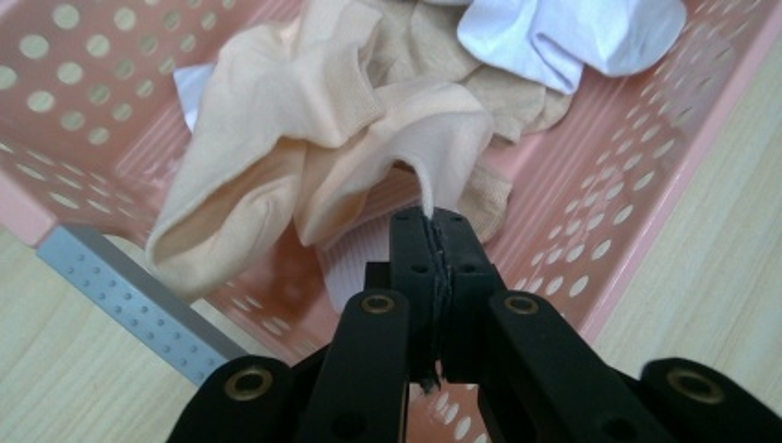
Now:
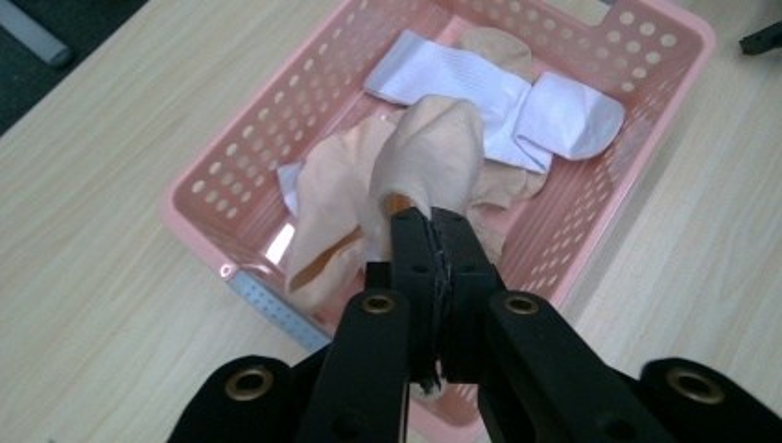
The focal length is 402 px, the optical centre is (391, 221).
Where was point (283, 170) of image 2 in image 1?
[182, 75]
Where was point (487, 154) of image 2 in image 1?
[492, 59]
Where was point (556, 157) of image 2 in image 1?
[587, 70]
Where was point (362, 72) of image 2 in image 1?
out of view
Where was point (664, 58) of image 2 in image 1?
out of view
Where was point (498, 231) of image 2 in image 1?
[502, 175]
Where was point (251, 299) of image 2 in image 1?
[77, 280]
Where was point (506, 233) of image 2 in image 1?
[512, 178]
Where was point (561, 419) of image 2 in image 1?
on the gripper
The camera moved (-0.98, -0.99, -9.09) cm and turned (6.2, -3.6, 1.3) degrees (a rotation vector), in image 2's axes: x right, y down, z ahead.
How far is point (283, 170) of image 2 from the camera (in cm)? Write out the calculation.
Same point in image 1: (182, 75)
Lens distortion: small
Without the rotation = (182, 75) rotated by (-6.2, 3.6, -1.3) degrees = (216, 130)
Disparity in x = 216 − 283 = -67 px
Pixels from centre = 216 − 391 = -175 px
Depth = (focal length × move right − pixels from centre × move ahead) / disparity = (402 × (-0.98) − (-175) × (-9.09)) / (-67) = (-393.96 − 1590.75) / (-67) = -1984.71 / (-67) = 29.6 cm
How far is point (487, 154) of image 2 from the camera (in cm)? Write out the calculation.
Same point in image 1: (492, 59)
Lens distortion: small
Without the rotation = (492, 59) rotated by (-6.2, 3.6, -1.3) degrees = (512, 103)
Disparity in y = 103 − 154 = -51 px
Pixels from centre = 103 − 221 = -118 px
Depth = (focal length × move down − pixels from centre × move ahead) / disparity = (402 × (-0.99) − (-118) × (-9.09)) / (-51) = (-397.98 − 1072.62) / (-51) = -1470.6 / (-51) = 28.8 cm
